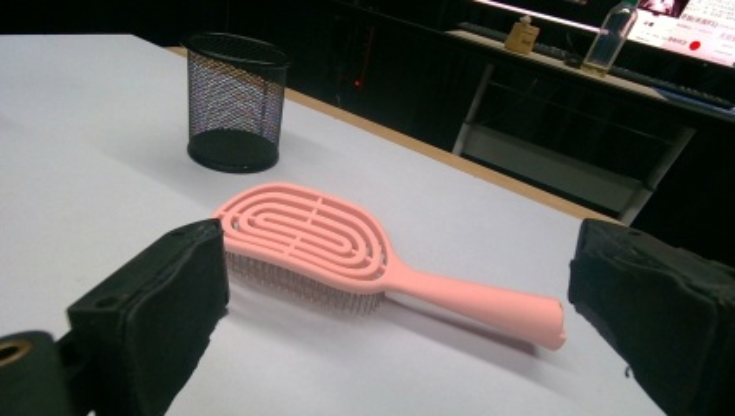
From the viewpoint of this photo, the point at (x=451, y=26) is 150.6cm away.
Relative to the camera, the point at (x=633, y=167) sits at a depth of 150.9cm.
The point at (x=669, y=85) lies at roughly 125.0cm from the camera.
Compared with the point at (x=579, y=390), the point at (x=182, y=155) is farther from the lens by 12.3cm.
